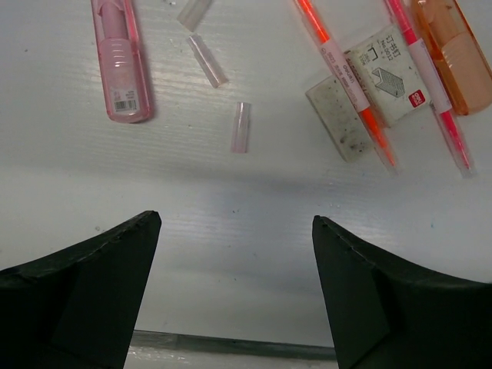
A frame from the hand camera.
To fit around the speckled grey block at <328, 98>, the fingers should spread 2.0 cm.
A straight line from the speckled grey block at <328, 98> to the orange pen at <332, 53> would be 2.7 cm long.
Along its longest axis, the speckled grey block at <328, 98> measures 5.3 cm.
